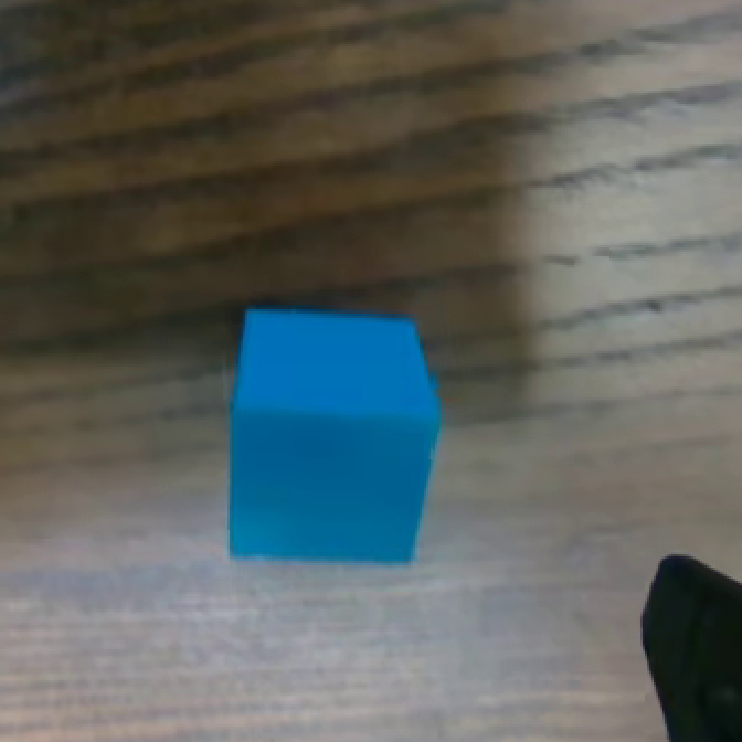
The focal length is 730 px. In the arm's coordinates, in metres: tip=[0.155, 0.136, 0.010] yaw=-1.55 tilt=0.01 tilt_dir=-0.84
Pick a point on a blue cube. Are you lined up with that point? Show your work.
Blue cube: at (332, 462)
Where the gripper would land: (292, 467)
Offset right in the picture ≈ 0.004 m
Offset up in the picture ≈ 0.021 m
Picture right, in the arm's axes = (cos(yaw), sin(yaw)) = (cos(-1.55), sin(-1.55)) = (0.021, -1.000)
Picture up, in the arm's axes = (-sin(yaw), cos(yaw)) = (1.000, 0.021)
Move = offset right × picture right + offset up × picture up = 0.004 × (0.021, -1.000) + 0.021 × (1.000, 0.021) = (0.021, -0.004) m
Target = tip + move = (0.155, 0.136) + (0.021, -0.004) = (0.176, 0.132) m
Distance to move = √(0.021² + (-0.004)²) = 0.021 m
Lined up (within 0.02 m)? 0.021 ≥ 0.02, so no
